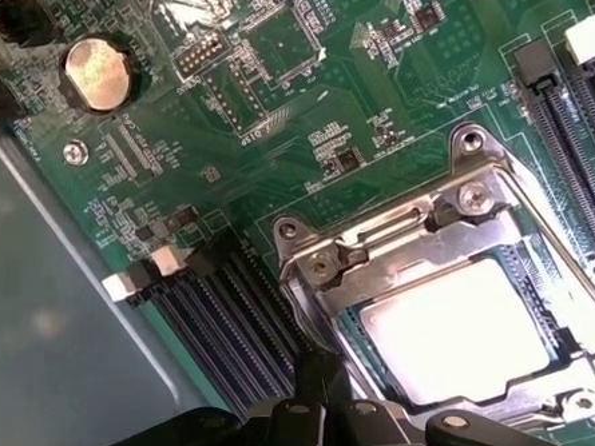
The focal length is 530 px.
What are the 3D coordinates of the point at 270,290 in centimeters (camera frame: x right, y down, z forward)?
(-0.9, 2.1, 16.6)

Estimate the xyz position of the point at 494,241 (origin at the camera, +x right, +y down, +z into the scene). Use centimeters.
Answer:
(5.1, 0.5, 13.8)

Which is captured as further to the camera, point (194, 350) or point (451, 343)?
point (194, 350)

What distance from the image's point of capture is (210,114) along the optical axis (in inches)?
5.82

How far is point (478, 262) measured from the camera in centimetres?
14.2

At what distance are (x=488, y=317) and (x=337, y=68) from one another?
3.13 inches

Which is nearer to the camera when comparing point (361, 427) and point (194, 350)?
point (361, 427)

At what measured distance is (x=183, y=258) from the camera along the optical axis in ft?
0.492

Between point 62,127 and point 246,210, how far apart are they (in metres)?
0.063

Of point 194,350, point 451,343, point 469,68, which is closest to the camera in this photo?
point 469,68

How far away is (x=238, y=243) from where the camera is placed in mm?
162

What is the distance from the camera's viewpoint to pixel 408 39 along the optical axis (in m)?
0.130

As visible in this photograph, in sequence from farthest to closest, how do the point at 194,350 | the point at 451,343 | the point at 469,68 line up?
the point at 194,350
the point at 451,343
the point at 469,68

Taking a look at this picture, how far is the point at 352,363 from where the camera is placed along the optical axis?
0.166 metres

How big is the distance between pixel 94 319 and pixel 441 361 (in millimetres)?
108

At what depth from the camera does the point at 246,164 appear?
152 millimetres

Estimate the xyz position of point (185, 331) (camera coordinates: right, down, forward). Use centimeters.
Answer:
(-3.8, 3.6, 17.6)

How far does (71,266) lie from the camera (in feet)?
0.546

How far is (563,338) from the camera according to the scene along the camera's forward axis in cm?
14.9

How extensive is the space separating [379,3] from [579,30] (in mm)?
46

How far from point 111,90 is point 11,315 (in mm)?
68

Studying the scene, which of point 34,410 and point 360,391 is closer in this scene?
point 34,410

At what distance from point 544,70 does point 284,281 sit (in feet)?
0.294
